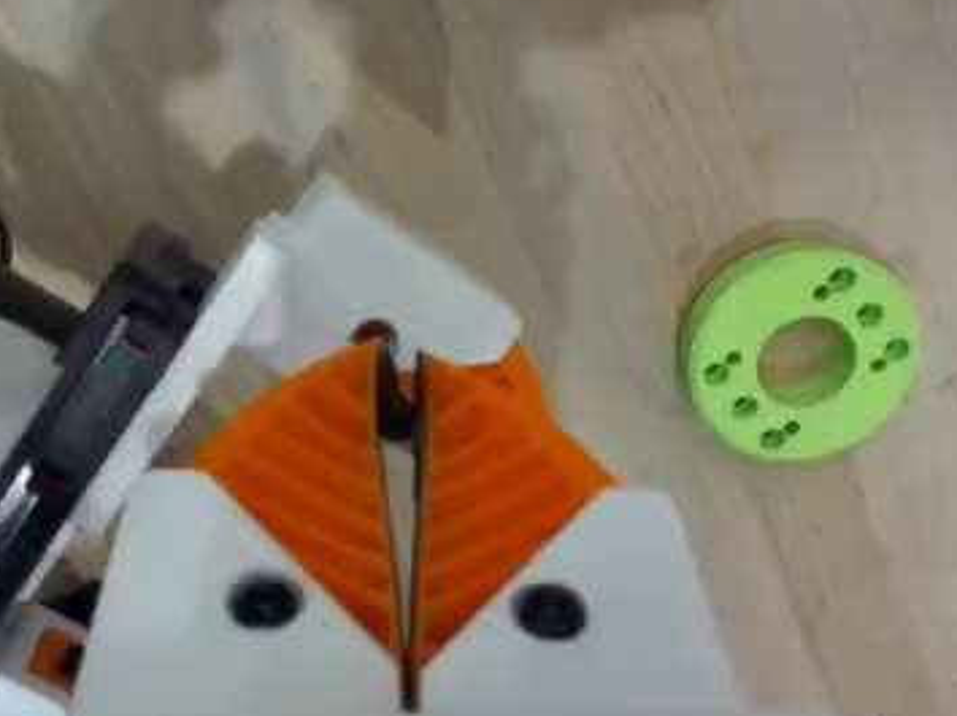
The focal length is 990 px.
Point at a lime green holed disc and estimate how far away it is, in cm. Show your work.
Location: (804, 328)
Opposite edges: (717, 432), (883, 266)
Size in pixels = √((883 - 717)² + (432 - 266)²) = 235 px
Physical size ≈ 8.7 cm
Depth = focal length · physical size / size in pixels = 990 · 8.7 / 235 = 36.7 cm
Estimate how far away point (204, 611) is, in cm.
11.6
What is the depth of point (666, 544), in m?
0.125
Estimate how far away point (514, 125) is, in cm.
36.8
